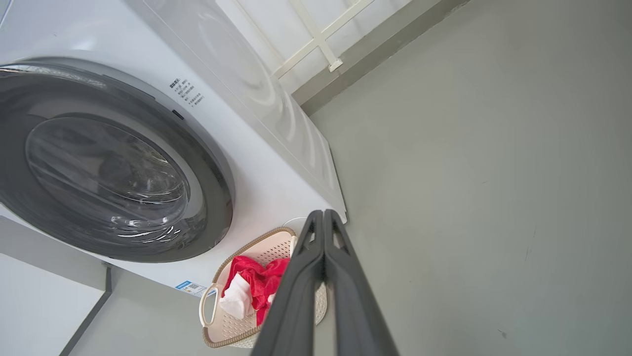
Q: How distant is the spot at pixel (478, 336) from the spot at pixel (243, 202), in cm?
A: The distance is about 52.6 centimetres.
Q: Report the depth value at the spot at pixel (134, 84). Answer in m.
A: 0.372 metres, roughly.
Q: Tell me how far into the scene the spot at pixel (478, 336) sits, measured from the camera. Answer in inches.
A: 15.2 inches, roughly.
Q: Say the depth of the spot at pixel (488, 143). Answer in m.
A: Somewhere near 0.576 metres.
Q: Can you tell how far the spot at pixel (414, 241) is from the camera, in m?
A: It's about 0.550 metres away.
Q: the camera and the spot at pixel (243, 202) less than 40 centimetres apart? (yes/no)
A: No.
